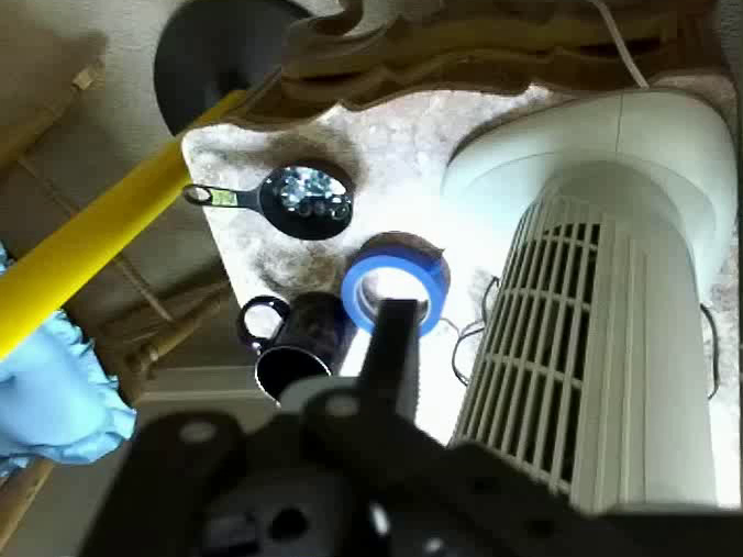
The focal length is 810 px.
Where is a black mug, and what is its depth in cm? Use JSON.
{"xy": [301, 353], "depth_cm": 86.1}
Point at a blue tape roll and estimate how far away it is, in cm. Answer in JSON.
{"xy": [389, 257], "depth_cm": 80.2}
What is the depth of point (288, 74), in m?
0.89
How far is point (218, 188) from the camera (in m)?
0.80
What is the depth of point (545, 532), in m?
0.08
